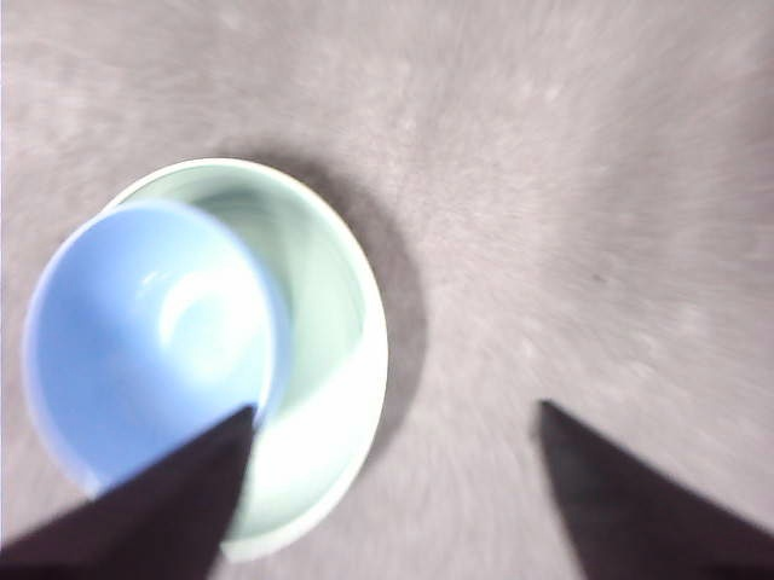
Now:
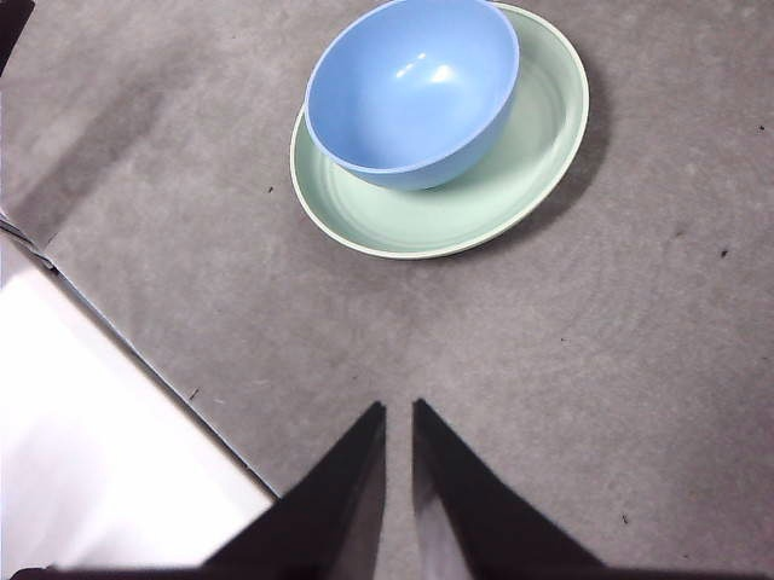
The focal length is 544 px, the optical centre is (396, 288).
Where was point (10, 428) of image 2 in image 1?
out of view
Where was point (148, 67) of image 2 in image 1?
out of view
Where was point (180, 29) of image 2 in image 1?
out of view
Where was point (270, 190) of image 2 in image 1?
hidden
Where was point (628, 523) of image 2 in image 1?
out of view
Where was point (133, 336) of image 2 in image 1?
out of view
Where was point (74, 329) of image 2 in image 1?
out of view
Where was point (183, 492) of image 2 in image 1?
out of view
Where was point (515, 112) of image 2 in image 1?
[309, 297]
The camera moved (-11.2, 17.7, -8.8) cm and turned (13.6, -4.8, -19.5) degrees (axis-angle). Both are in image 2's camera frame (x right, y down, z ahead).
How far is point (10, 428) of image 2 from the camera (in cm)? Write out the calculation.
Match in image 1: out of view, so can't triangulate
Depth by eye ≈ 40.1 cm
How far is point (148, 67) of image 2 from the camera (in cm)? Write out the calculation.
Match in image 1: out of view, so can't triangulate
Depth by eye ≈ 51.8 cm
